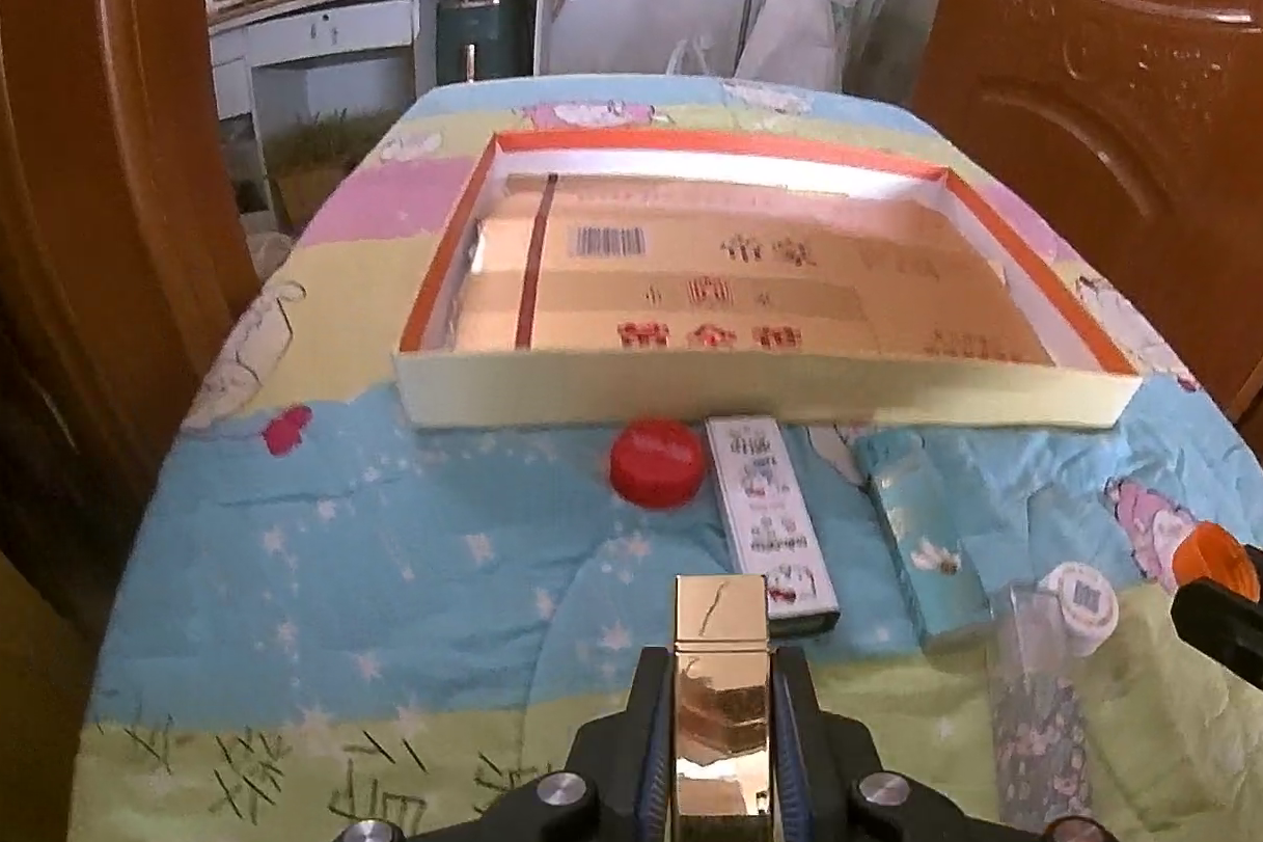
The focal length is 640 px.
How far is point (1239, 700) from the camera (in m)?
0.174
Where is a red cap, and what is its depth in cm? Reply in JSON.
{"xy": [659, 462], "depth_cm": 19.6}
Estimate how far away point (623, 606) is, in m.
0.174
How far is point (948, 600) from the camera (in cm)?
17.7
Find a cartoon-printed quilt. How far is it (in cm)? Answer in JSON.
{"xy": [365, 617], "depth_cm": 15.6}
